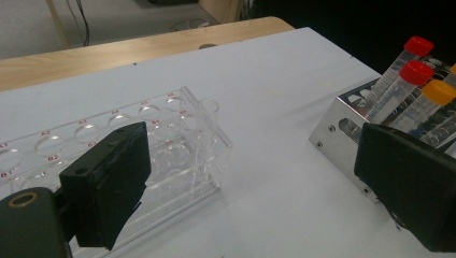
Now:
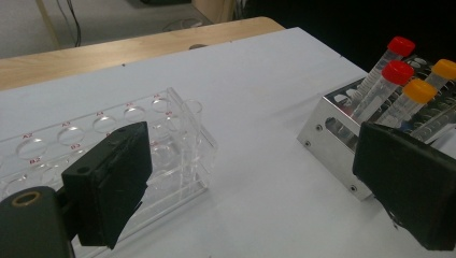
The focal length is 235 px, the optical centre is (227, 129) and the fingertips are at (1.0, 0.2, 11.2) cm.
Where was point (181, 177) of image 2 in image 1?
[193, 177]
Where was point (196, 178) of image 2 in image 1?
[208, 178]
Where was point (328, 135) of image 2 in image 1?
[341, 136]
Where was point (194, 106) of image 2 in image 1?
[210, 105]
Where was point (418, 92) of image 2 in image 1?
[439, 93]
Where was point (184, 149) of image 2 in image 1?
[198, 149]
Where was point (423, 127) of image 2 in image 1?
[438, 128]
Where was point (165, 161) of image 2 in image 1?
[179, 160]
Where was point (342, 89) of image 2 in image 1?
[356, 90]
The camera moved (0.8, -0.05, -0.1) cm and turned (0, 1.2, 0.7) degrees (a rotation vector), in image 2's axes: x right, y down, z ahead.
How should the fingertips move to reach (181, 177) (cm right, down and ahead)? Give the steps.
Same point in image 1: (193, 177)
Lens distortion: small
Corrected for the turn = (193, 177) rotated by (0, -1.2, -0.7) degrees = (189, 178)
Shift in x = 189 - 181 = 8 px, too small to triangulate
Depth by eye ≈ 20.5 cm
Right of the camera = (x - centre x) * depth / focal length = (181 - 227) * 20.5 / 235 = -4.0 cm
Down from the camera = (y - centre y) * depth / focal length = (177 - 129) * 20.5 / 235 = 4.2 cm
Offset = (right, down, depth) - fingertips = (-4.0, 4.2, 20.5) - (1.0, 0.2, 11.2) = (-5.0, 4.0, 9.3) cm
If I closed now, would that point be between the fingertips? no
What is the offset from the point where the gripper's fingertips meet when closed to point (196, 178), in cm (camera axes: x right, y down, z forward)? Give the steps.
Same point in image 1: (208, 178)
Lens distortion: small
Corrected for the turn = (208, 178) rotated by (0, -1.2, -0.7) degrees = (204, 178)
Shift in x = 204 - 196 = 8 px, too small to triangulate
Depth by eye ≈ 21.9 cm
Right of the camera ≈ -3.0 cm
Down from the camera ≈ 4.7 cm
Offset = (right, down, depth) - fingertips = (-3.0, 4.7, 21.9) - (1.0, 0.2, 11.2) = (-4.0, 4.5, 10.7) cm
If I closed now, would that point be between the fingertips? no
